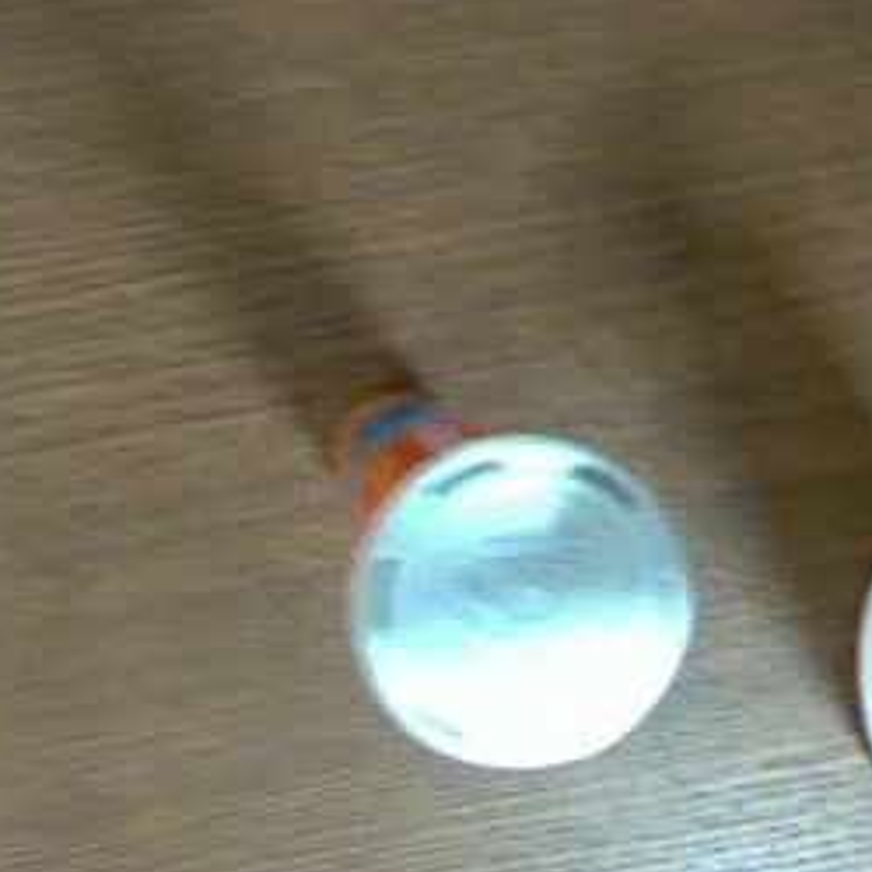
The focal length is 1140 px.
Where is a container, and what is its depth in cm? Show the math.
Pixel: (516, 572)
Opposite edges: (350, 586), (685, 563)
Size in the image = √((685 − 350)² + (586 − 563)²) = 336 px
Real size ≈ 3.4 cm
Distance from the camera = focal length × real size / size in the image = 1140 × 3.4 / 336 = 11.5 cm
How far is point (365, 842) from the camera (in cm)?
25.5
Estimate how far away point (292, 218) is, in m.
0.246
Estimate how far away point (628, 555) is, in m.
0.115
